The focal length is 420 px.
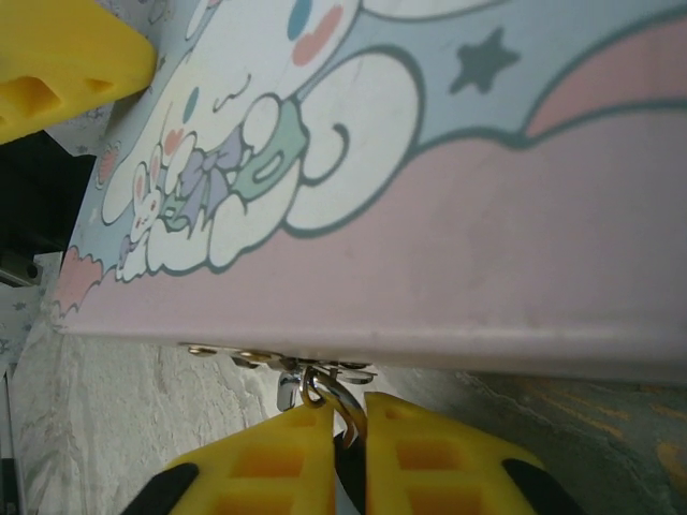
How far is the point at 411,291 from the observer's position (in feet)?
0.12

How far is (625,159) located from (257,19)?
0.06 m

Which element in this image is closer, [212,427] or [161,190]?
[161,190]

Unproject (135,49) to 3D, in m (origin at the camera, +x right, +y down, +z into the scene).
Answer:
(-0.056, -0.056, 0.111)

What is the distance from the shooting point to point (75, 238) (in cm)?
12.4

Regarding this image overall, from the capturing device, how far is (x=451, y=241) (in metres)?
0.04

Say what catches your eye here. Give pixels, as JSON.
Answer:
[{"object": "thin silver metal ring", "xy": [327, 388]}]

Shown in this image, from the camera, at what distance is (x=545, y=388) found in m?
0.09

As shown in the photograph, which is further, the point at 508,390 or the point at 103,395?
the point at 103,395

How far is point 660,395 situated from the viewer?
7.7 centimetres

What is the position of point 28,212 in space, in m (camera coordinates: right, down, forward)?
(-0.129, -0.018, 0.168)

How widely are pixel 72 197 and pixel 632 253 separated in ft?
0.71

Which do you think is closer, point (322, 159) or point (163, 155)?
point (322, 159)

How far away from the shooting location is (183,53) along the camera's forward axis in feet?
0.32

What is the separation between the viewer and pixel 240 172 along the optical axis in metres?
0.06

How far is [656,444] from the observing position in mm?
76

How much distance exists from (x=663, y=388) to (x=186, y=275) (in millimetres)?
88

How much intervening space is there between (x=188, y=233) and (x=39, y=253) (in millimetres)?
165
